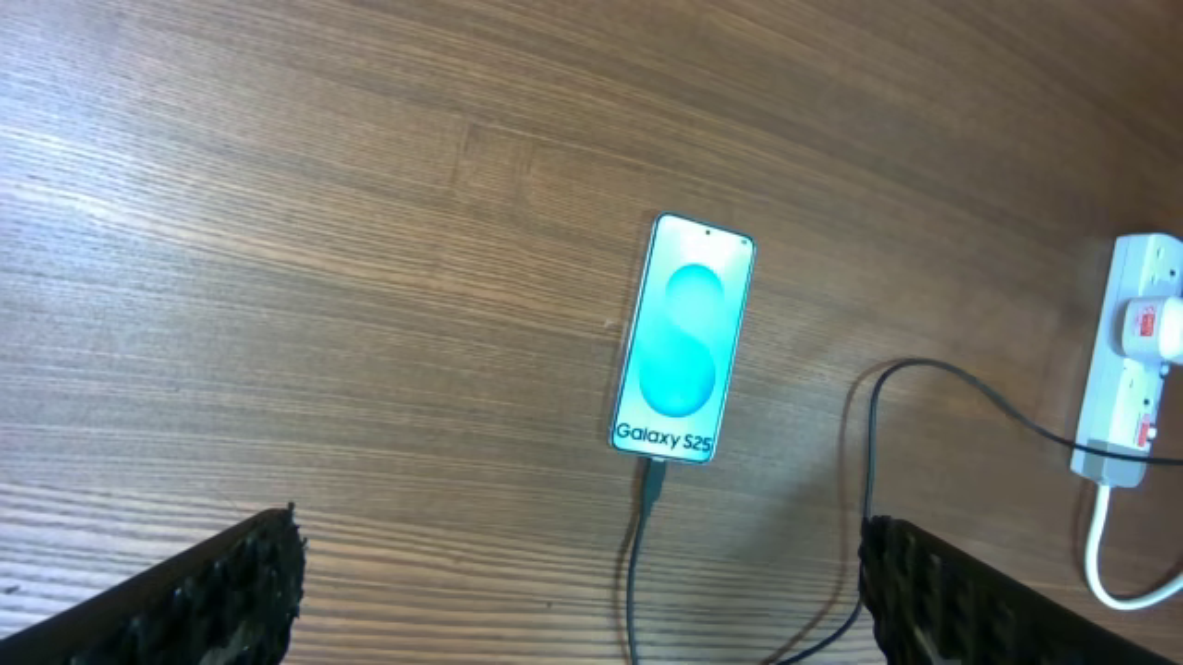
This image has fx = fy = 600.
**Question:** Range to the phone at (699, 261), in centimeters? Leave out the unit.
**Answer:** 36.9

